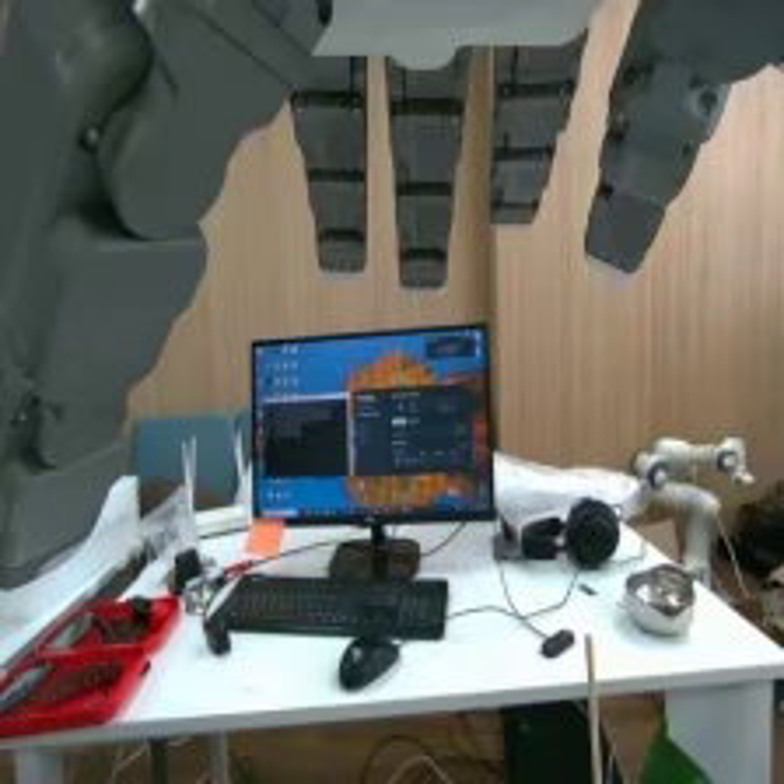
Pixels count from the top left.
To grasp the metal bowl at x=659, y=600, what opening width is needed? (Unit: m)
0.108 m

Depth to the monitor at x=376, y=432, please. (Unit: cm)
107.9 cm

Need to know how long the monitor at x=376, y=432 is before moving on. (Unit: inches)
21.3 in

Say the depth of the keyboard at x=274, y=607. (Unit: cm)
92.2 cm

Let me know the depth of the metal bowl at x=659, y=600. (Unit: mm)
797 mm

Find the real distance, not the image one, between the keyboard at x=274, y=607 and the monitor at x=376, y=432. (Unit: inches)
13.7 in

